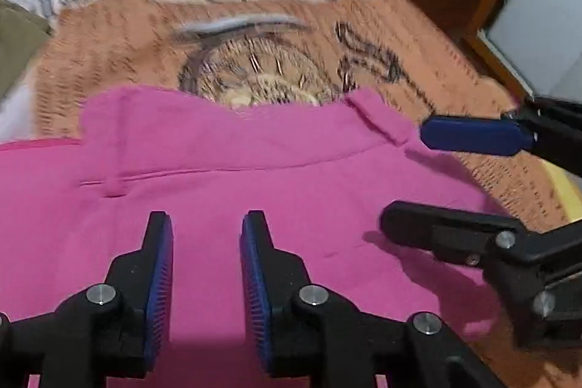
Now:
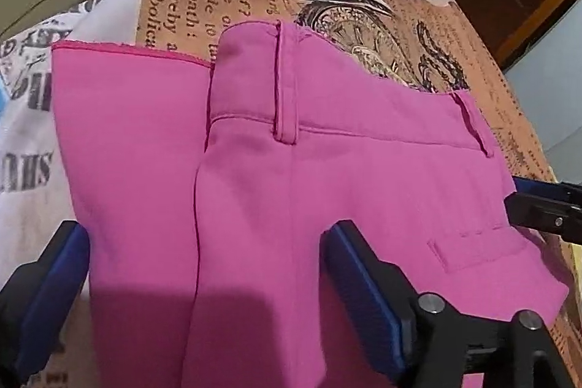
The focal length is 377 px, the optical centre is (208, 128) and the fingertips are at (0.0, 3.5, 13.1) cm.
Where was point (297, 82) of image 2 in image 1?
[123, 141]
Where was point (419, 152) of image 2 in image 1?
[279, 175]
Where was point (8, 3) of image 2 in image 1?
out of view
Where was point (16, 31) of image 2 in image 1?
out of view
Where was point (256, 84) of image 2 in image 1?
[91, 153]
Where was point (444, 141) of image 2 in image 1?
[322, 156]
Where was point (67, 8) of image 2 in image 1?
out of view
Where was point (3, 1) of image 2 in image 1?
out of view
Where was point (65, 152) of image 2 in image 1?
out of view
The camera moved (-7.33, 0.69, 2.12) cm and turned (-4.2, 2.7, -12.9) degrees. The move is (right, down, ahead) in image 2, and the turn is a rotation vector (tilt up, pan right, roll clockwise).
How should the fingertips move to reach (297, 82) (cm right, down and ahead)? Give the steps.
Same point in image 1: (123, 141)
Lens distortion: small
With the camera's turn undone = (123, 141) rotated by (4.2, -2.7, 12.9) degrees = (106, 92)
Parallax in x = 106 - 297 = -191 px
Pixels from centre = 106 - 208 = -102 px
Depth = (focal length * move right - pixels from centre * move ahead) / parallax = (377 * (-7.33) - (-102) * 2.12) / (-191) = (-2763.41 - (-216.24)) / (-191) = -2547.17 / (-191) = 13.3 cm
Right of the camera = (x - centre x) * depth / focal length = (297 - 208) * 13.3 / 377 = 3.1 cm
Down from the camera = (y - centre y) * depth / focal length = (82 - 128) * 13.3 / 377 = -1.6 cm
Offset = (right, down, depth) - fingertips = (3.1, -1.6, 13.3) - (0.0, 3.5, 13.1) = (3.1, -5.1, 0.2) cm
Would the fingertips close on that exact spot? no
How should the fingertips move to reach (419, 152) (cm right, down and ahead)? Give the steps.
Same point in image 1: (279, 175)
Lens distortion: too large to triangulate
Depth by eye: about 15.9 cm
Right of the camera: about 10.0 cm
Down from the camera: about 1.1 cm
Offset = (right, down, depth) - fingertips = (10.0, 1.1, 15.9) - (0.0, 3.5, 13.1) = (10.0, -2.4, 2.8) cm
Would the fingertips close on that exact spot? no
